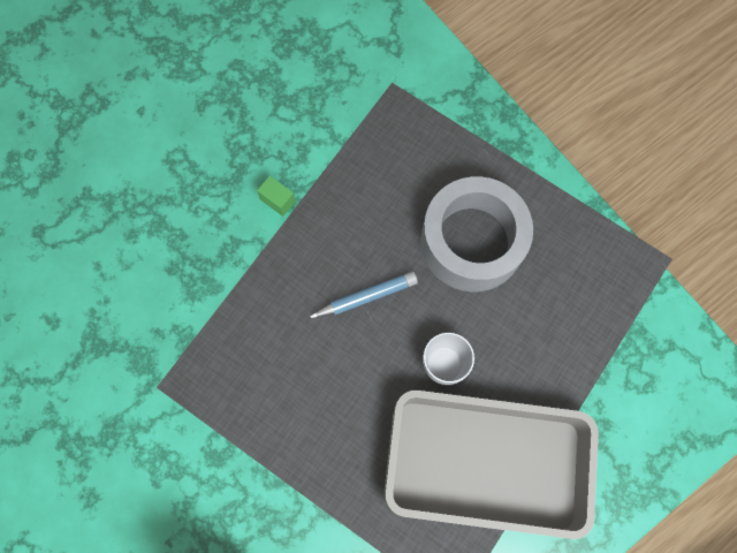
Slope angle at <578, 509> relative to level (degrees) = 89
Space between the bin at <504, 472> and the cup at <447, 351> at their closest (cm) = 1.2
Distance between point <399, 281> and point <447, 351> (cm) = 8.7
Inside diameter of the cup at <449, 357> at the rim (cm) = 4.6
